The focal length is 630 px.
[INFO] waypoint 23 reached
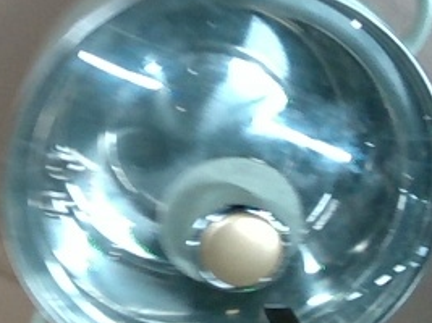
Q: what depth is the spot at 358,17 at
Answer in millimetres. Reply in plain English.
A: The spot at 358,17 has a depth from the camera of 322 mm.
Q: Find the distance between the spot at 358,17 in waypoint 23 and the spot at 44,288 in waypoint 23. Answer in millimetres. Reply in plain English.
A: The distance of the spot at 358,17 in waypoint 23 from the spot at 44,288 in waypoint 23 is about 222 mm.
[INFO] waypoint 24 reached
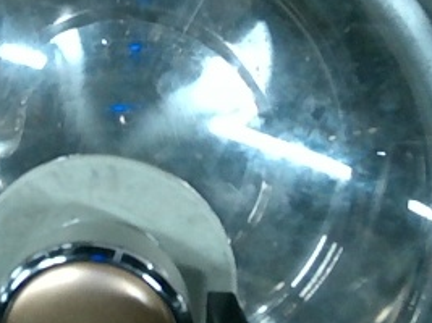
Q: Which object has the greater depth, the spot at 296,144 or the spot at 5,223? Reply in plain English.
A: Comparing the spot at 5,223 and the spot at 296,144, the more distant object is the spot at 296,144.
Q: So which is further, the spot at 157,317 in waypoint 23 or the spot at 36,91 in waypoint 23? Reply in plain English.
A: When the spot at 157,317 in waypoint 23 and the spot at 36,91 in waypoint 23 are compared by camera distance, the farther is the spot at 157,317 in waypoint 23.
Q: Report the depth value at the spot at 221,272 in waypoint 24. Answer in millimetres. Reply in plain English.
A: The scene depth at the spot at 221,272 in waypoint 24 is 162 mm.
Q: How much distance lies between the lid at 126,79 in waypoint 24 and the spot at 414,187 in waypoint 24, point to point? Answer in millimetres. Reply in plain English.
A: The lid at 126,79 in waypoint 24 and the spot at 414,187 in waypoint 24 sit about 95 mm from each other.
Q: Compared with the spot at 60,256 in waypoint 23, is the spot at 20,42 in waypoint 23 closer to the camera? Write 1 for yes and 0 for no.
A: 0
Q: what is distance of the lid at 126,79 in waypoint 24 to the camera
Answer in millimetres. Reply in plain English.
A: The estimated depth of the lid at 126,79 in waypoint 24 from the camera is 198 mm.
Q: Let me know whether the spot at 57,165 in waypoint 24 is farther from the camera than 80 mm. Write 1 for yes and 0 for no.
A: 1
